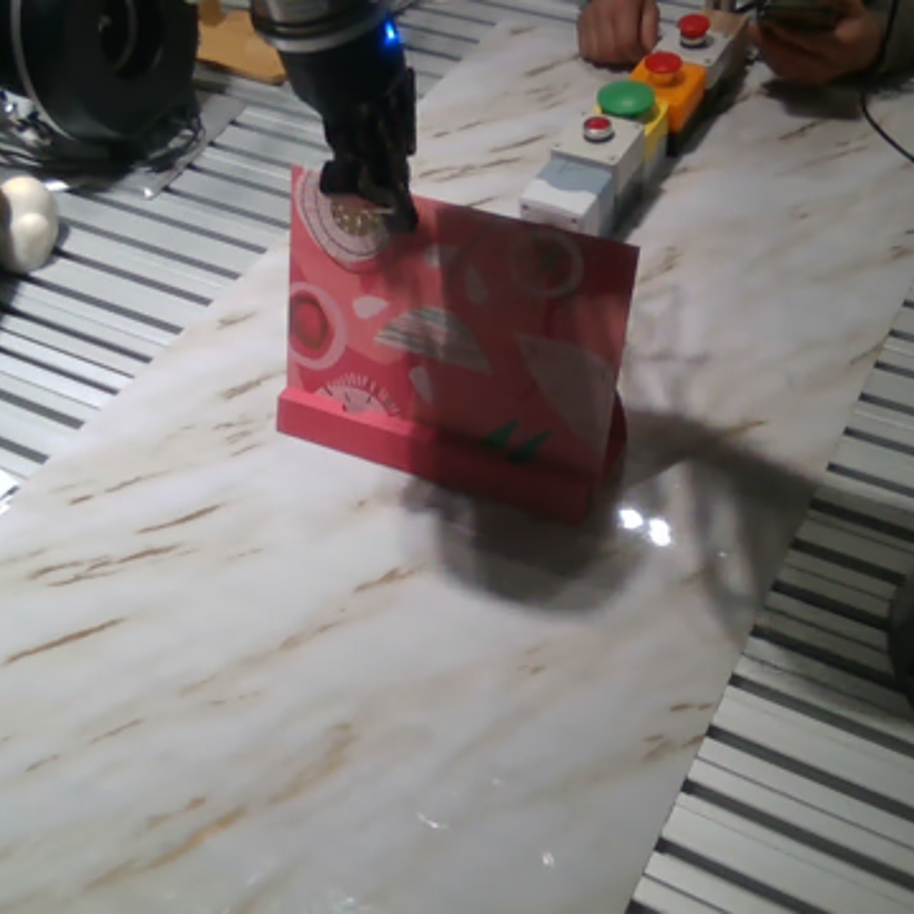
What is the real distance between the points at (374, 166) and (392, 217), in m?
0.046
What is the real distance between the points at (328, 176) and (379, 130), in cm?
4.6
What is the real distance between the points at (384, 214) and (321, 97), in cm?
11.6
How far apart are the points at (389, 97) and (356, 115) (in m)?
0.039
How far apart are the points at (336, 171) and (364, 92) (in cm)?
5.3
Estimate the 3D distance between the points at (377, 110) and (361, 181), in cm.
5.2
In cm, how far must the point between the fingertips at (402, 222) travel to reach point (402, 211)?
2.4
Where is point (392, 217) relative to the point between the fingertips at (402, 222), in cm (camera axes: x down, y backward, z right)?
0.2, 2.7, -0.4
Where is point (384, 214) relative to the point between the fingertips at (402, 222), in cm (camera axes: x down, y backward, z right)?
0.0, 2.7, -0.9
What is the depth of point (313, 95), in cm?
71.8
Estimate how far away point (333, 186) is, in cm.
74.1
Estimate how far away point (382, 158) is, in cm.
77.2
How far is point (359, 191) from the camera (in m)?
0.746
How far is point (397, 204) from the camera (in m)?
0.816
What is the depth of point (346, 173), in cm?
73.9
